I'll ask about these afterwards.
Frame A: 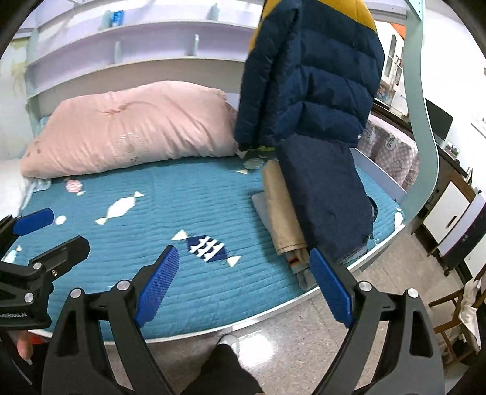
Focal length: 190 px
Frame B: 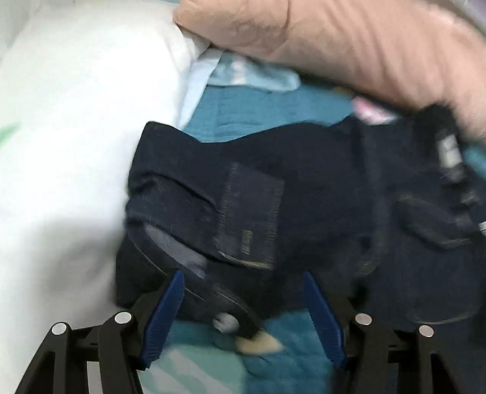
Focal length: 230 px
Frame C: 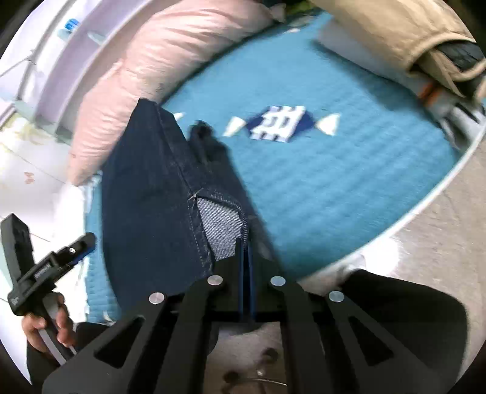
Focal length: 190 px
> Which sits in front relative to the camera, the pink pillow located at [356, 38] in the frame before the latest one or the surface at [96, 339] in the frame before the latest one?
The surface at [96, 339] in the frame before the latest one.
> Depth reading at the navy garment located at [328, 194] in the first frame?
37.7 cm.
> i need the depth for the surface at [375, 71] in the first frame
43.7 cm.
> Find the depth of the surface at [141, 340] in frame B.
6.2 cm.
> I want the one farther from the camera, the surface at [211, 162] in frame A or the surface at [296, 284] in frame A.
The surface at [211, 162] in frame A.
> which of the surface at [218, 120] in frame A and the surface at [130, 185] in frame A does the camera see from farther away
The surface at [218, 120] in frame A.
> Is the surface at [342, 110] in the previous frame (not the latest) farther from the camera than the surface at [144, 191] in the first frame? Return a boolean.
False
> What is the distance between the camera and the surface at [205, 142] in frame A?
65.9 cm.
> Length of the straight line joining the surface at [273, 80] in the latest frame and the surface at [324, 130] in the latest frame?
17.3 cm.
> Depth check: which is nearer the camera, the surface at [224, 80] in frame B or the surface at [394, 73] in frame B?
The surface at [394, 73] in frame B.
